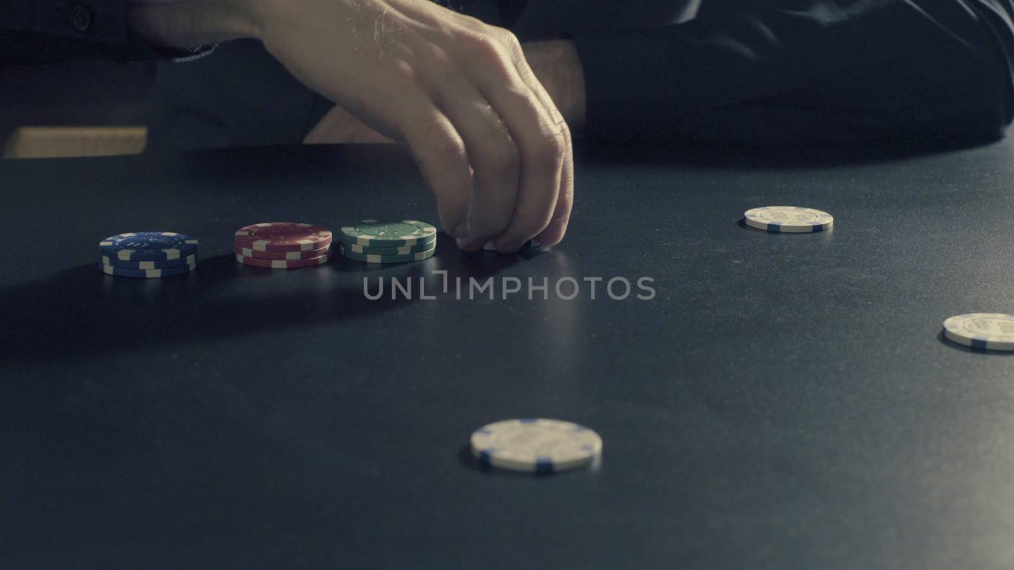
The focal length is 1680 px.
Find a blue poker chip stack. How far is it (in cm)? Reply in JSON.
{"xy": [147, 254], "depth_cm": 66.2}
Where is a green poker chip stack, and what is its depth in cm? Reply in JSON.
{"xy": [388, 241], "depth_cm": 69.6}
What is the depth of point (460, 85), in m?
0.721
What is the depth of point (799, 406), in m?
0.530
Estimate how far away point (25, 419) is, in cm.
52.3
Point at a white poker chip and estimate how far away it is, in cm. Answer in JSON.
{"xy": [535, 445], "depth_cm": 49.6}
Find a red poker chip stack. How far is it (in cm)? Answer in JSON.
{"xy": [282, 244], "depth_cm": 68.2}
